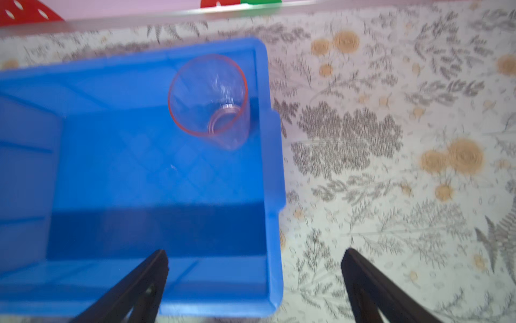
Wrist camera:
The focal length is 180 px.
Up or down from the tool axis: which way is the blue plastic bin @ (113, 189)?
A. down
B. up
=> A
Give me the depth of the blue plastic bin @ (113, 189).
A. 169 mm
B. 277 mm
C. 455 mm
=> B
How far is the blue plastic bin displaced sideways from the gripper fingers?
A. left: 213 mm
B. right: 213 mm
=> A
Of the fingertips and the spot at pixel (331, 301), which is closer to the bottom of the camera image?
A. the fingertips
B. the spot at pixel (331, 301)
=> B
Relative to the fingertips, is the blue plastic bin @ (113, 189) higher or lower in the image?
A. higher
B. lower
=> A
